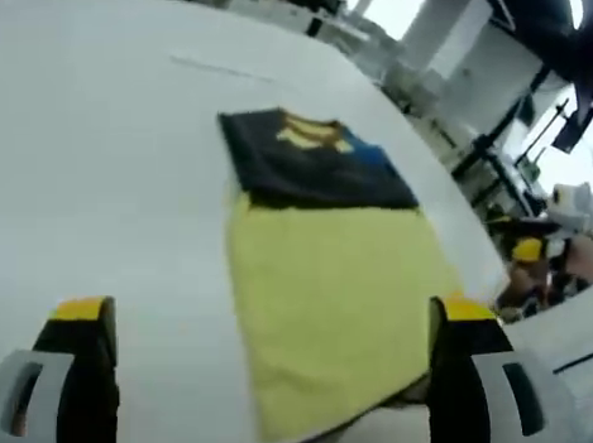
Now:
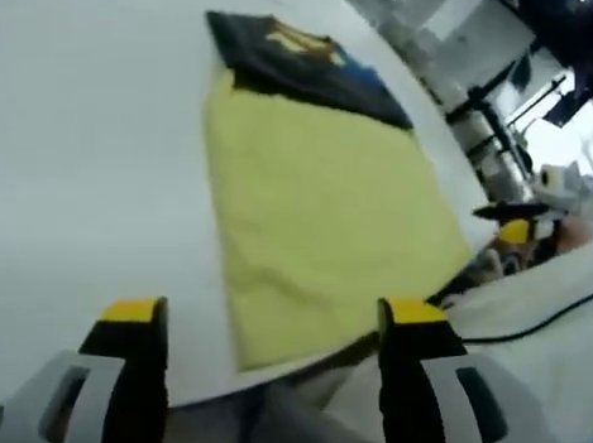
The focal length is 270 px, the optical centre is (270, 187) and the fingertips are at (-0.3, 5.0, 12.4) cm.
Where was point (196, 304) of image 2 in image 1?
[222, 383]
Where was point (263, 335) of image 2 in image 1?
[281, 415]
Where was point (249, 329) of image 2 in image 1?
[269, 409]
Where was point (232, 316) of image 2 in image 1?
[254, 394]
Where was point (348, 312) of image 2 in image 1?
[357, 394]
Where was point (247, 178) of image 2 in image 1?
[266, 296]
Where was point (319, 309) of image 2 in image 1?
[330, 394]
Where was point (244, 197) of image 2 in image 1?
[264, 315]
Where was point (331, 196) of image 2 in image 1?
[340, 299]
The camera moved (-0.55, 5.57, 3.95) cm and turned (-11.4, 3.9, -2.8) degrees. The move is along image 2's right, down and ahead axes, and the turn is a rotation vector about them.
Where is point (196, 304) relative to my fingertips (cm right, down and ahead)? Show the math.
In image 1: (222, 383)
Lens distortion: too large to triangulate
Depth ≈ 13.4 cm
Right of the camera ≈ -4.1 cm
Down from the camera ≈ 6.4 cm
From the fingertips = (right, down, depth) - fingertips = (-4.1, 6.4, 13.4) - (-0.3, 5.0, 12.4) = (-3.8, 1.4, 1.0) cm
Between the fingers? maybe
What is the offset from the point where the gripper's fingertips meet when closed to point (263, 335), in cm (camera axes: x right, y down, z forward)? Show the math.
In image 1: (281, 415)
Lens distortion: too large to triangulate
Depth ≈ 14.1 cm
Right of the camera ≈ -0.4 cm
Down from the camera ≈ 8.7 cm
From the fingertips = (right, down, depth) - fingertips = (-0.4, 8.7, 14.1) - (-0.3, 5.0, 12.4) = (-0.1, 3.7, 1.7) cm
Between the fingers? no
